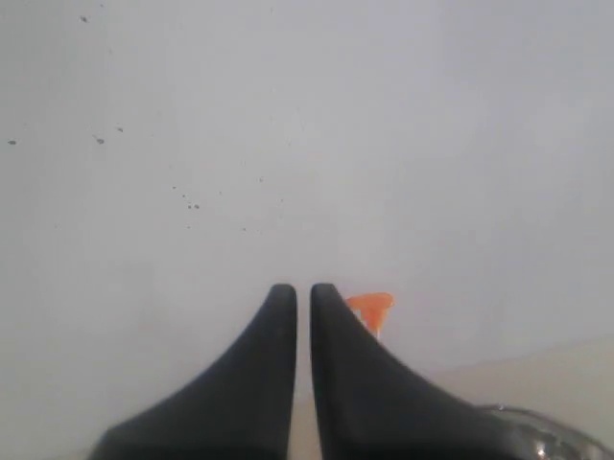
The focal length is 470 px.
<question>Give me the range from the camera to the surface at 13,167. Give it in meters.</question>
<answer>0.539 meters</answer>
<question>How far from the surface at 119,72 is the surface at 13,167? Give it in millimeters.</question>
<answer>160 millimeters</answer>
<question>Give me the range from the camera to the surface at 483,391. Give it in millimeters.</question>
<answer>738 millimeters</answer>
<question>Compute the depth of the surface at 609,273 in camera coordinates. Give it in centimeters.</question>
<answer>80.1 centimeters</answer>
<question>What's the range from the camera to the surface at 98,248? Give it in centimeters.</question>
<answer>58.1 centimeters</answer>
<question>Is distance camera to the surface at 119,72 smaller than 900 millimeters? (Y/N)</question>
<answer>Y</answer>
